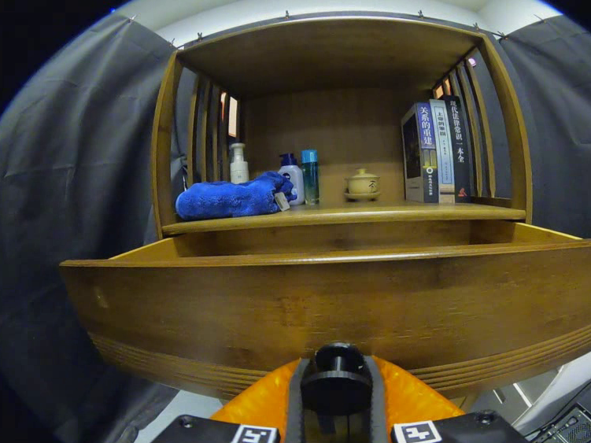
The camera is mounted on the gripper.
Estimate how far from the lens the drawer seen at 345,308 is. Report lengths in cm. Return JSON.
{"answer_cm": 13.3}

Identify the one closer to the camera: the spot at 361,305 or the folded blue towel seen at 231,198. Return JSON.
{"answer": "spot at 361,305"}

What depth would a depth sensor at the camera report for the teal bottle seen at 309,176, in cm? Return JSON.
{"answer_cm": 59.6}

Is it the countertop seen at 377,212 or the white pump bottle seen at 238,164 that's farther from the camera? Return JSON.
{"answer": "white pump bottle"}

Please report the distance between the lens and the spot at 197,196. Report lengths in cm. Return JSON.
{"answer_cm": 38.7}

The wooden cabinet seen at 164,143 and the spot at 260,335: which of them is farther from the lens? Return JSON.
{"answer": "wooden cabinet seen at 164,143"}

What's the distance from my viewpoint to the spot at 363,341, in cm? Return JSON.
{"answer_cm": 13.3}

